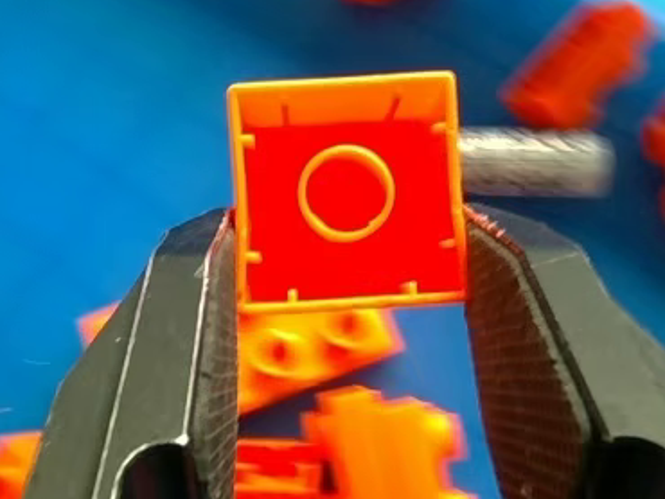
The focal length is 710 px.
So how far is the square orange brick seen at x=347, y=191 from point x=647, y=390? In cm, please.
4.8 cm

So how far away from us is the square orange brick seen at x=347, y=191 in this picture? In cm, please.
10.0 cm

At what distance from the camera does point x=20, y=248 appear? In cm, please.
17.1 cm

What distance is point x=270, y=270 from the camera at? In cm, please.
10.0 cm

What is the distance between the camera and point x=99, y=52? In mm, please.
179 mm

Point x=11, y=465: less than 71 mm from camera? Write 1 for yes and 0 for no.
0

